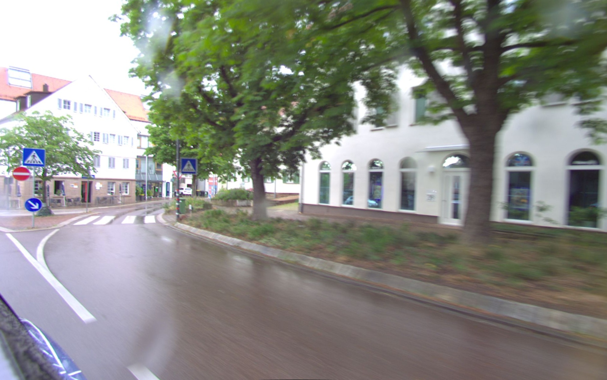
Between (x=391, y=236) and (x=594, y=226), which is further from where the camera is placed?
(x=594, y=226)

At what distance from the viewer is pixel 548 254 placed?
507 cm

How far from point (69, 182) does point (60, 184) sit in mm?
1047

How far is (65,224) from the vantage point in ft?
49.6

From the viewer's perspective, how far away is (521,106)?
6314 mm

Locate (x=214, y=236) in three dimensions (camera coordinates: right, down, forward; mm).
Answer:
(-2788, 1529, 10406)

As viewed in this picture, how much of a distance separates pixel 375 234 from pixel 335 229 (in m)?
2.42

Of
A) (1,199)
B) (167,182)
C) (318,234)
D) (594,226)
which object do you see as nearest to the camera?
(318,234)

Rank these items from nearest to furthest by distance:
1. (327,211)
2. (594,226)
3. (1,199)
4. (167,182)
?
(594,226)
(327,211)
(1,199)
(167,182)

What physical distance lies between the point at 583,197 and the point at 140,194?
137ft

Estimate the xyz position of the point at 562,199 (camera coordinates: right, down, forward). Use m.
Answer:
(8.48, 0.33, 10.13)

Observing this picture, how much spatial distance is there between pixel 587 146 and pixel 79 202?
37697 millimetres

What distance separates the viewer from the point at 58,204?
102 feet

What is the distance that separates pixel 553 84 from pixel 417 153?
32.6ft

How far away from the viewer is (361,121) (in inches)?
382

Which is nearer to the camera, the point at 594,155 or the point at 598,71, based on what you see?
the point at 598,71

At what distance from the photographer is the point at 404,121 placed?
14.3 metres

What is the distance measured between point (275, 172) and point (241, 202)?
1545 cm

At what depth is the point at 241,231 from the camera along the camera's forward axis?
9.75 m

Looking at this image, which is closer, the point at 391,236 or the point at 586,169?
the point at 391,236

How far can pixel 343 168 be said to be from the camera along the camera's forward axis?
664 inches

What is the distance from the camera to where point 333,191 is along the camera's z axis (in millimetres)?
17426

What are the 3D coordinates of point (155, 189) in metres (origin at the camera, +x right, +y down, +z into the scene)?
(-22.68, 0.15, 50.01)
